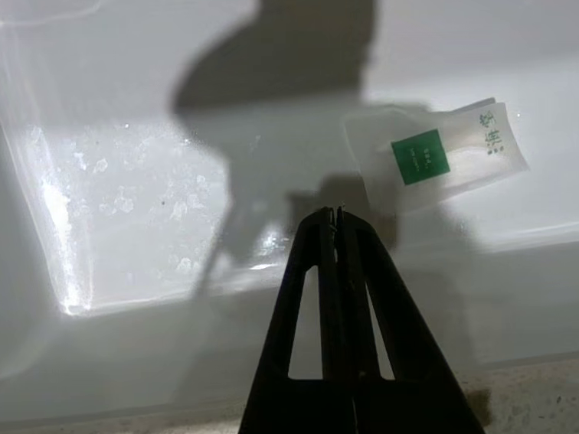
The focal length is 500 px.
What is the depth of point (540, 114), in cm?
30.4
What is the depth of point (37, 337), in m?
0.301
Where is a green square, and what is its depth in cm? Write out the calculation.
Pixel: (420, 155)
Edge pixels: (398, 164), (444, 150)
Size in pixels = sqrt((444 - 398)**2 + (164 - 150)**2) = 48 px
Physical size ~ 2.8 cm
Depth = focal length * physical size / size in pixels = 500 * 2.8 / 48 = 29.2 cm
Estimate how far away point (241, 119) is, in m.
0.307
